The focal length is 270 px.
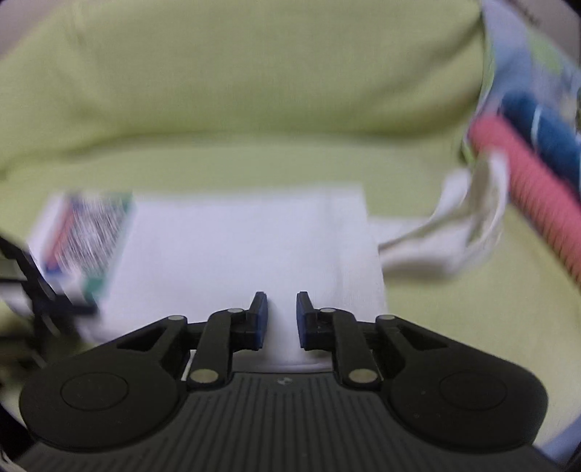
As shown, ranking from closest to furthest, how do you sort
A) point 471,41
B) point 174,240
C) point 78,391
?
point 78,391 < point 174,240 < point 471,41

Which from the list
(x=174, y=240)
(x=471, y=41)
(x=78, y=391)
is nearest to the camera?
(x=78, y=391)

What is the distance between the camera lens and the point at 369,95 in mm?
443

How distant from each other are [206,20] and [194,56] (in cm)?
7.6

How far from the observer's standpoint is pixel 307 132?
505 millimetres

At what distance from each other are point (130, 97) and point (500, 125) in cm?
76.2

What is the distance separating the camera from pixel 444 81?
0.405 meters

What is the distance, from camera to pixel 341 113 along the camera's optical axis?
0.472 m

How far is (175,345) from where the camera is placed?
0.071 meters

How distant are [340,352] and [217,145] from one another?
1.522ft

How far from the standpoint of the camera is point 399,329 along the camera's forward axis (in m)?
0.080

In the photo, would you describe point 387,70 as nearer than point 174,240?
No

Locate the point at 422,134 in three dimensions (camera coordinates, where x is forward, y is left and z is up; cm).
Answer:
(50.6, -30.3, 21.5)

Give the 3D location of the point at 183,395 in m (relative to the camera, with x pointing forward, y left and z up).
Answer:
(0.050, 0.022, -0.035)

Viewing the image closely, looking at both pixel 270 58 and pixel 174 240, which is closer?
pixel 174 240

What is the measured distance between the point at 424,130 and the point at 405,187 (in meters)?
0.237

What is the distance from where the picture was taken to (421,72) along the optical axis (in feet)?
1.323

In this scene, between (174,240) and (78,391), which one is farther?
(174,240)

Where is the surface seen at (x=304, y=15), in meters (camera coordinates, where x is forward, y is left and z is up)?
(0.362, -0.040, 0.382)

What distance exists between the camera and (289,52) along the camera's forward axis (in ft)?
1.329

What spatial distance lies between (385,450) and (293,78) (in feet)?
1.671

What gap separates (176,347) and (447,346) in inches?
3.12

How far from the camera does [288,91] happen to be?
44.8cm
